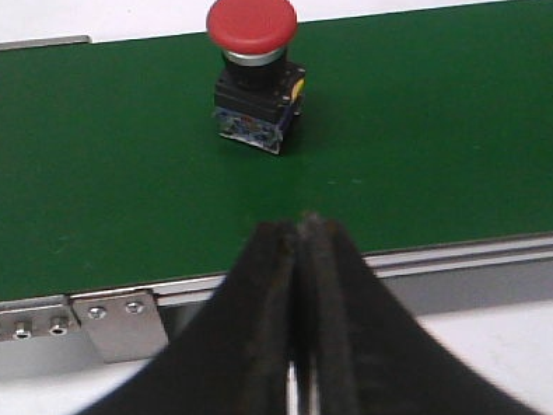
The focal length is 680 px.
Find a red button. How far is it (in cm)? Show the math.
Pixel: (252, 21)
Opposite edges: (207, 21), (296, 21)
Span in the image = 296 − 207 = 89 px
Actual span ≈ 3.6 cm
Depth = focal length × actual span ÷ span in the image = 680 × 3.6 ÷ 89 = 27.5 cm
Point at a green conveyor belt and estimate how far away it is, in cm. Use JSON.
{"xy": [80, 171], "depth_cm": 32.6}
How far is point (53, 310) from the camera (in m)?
0.284
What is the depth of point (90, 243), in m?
0.302
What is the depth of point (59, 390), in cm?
33.0
